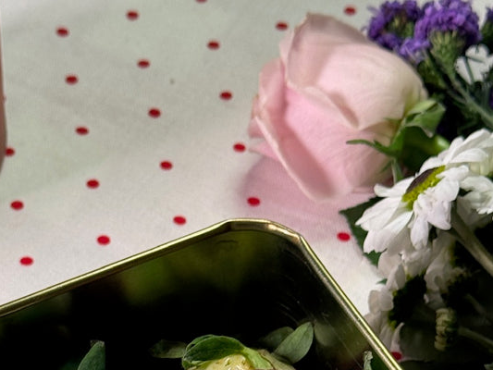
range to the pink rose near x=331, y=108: 0.518 m.
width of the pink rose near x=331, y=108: 0.045 m.
